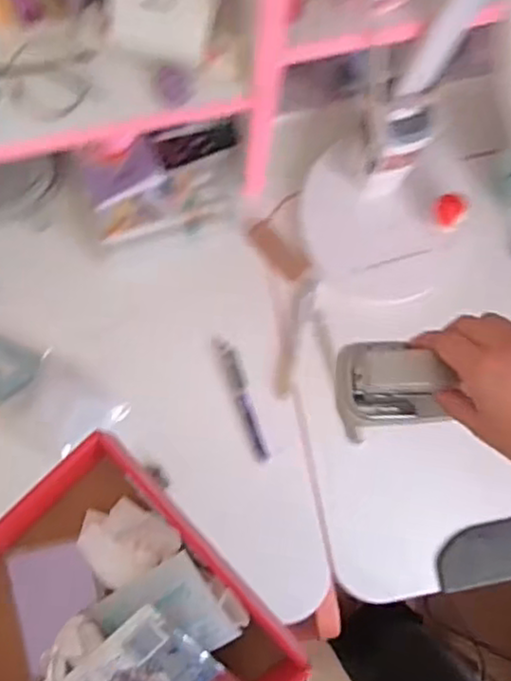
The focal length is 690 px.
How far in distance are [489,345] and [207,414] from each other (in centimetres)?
33.6

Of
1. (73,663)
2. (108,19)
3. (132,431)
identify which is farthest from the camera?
(132,431)

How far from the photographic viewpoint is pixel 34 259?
0.707m

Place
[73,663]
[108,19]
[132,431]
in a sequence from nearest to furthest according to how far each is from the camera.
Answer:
[73,663]
[108,19]
[132,431]

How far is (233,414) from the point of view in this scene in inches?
27.62

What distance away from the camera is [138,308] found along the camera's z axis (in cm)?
70.1

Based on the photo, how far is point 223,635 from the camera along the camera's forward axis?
1.421 feet

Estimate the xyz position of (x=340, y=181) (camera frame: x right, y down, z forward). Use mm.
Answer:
(82, -149, 722)

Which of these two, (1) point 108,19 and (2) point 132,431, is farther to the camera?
(2) point 132,431

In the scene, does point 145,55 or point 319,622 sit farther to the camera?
point 319,622

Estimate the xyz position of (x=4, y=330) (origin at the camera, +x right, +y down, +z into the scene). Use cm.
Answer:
(-25.3, -0.7, 69.7)

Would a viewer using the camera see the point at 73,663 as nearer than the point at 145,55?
Yes

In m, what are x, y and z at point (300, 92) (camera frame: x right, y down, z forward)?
(0.045, -0.252, 0.795)

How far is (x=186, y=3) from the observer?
0.538m

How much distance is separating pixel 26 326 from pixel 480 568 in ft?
1.733

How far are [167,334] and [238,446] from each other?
0.134 metres

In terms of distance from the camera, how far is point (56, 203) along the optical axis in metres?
0.708

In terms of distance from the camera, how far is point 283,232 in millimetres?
733

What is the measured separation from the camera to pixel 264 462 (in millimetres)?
696

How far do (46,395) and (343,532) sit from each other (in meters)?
0.333

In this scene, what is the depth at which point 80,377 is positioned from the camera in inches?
26.86

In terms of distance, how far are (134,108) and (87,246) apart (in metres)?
0.169

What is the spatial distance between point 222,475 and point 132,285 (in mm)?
209
